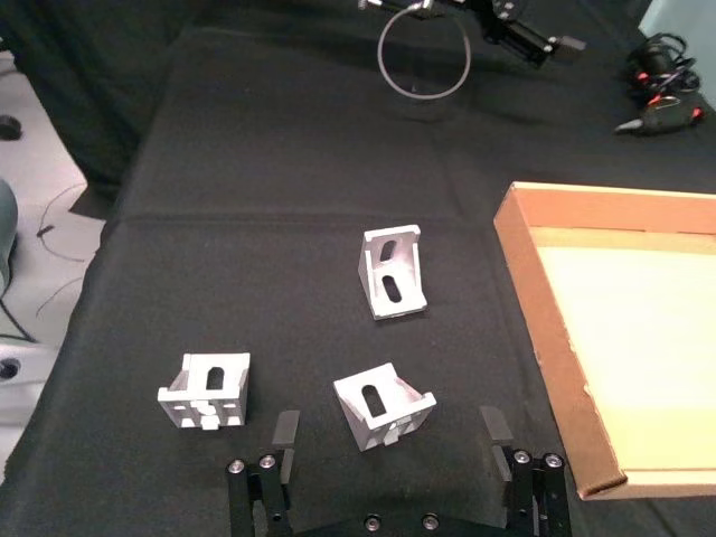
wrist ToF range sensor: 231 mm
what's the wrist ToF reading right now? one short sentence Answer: The wrist ToF sensor reads 231 mm.
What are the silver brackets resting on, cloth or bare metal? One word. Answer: Cloth
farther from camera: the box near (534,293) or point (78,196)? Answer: point (78,196)
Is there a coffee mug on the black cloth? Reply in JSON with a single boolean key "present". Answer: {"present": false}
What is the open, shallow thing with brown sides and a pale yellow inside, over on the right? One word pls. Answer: Box
